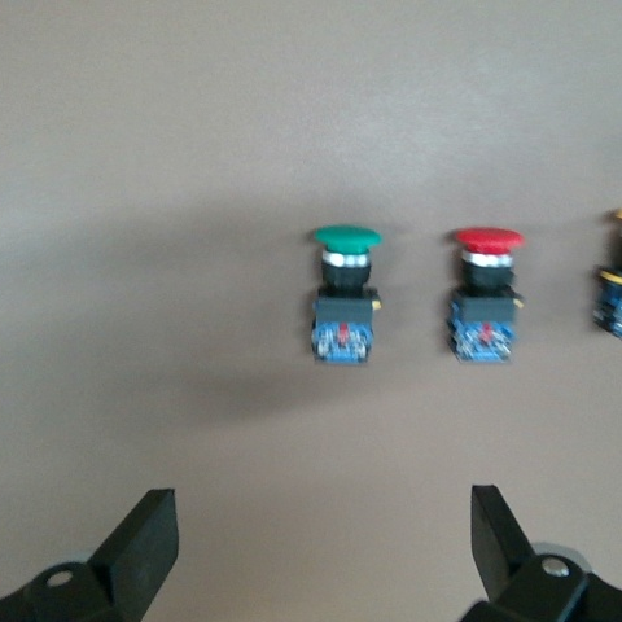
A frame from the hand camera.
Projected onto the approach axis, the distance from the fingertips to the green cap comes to 12.5 centimetres.
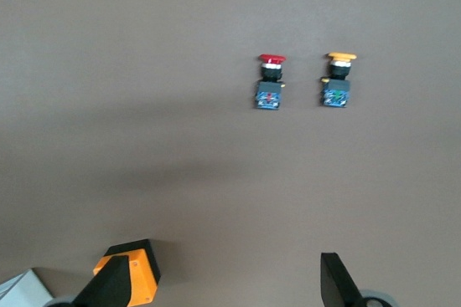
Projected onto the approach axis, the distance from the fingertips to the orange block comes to 31.3 centimetres.
